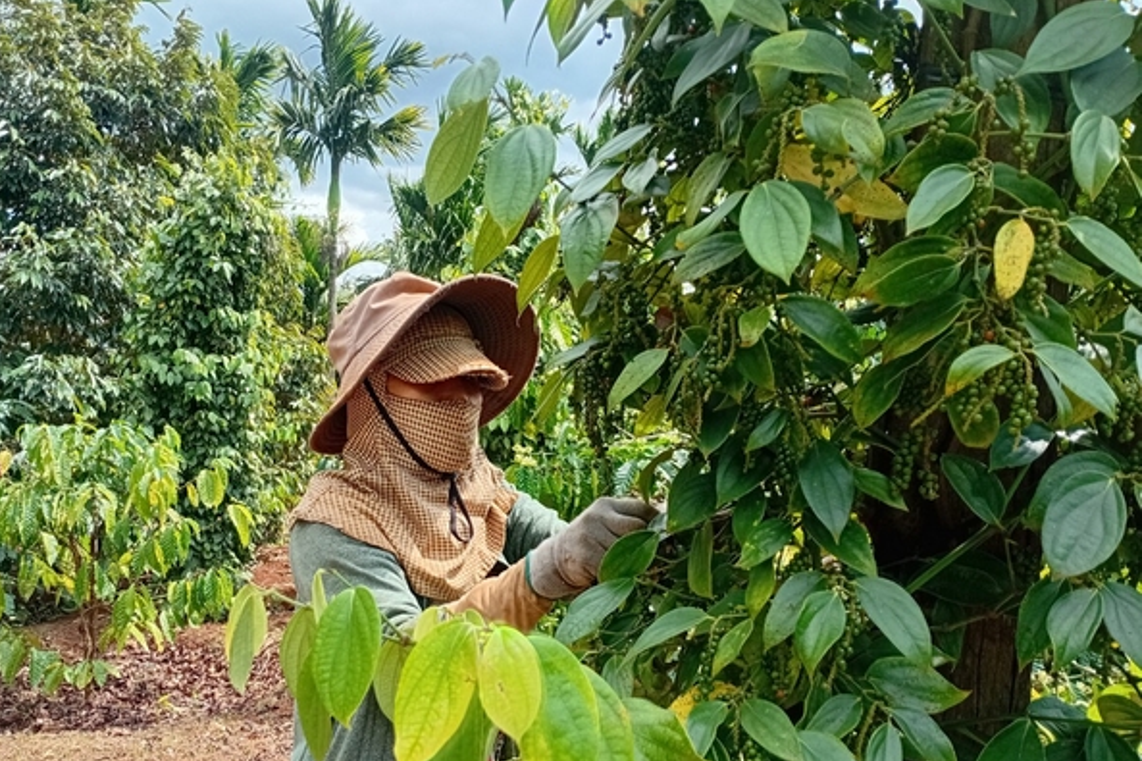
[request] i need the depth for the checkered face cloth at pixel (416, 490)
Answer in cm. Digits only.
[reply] 223.5
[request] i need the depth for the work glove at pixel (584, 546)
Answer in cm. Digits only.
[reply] 190.4
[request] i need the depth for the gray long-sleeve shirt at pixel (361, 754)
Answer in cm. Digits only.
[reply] 213.2
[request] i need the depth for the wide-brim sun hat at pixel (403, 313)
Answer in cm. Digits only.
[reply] 218.2
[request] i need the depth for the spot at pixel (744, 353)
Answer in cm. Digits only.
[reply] 141.6
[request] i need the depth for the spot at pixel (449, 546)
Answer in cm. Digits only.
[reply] 227.4
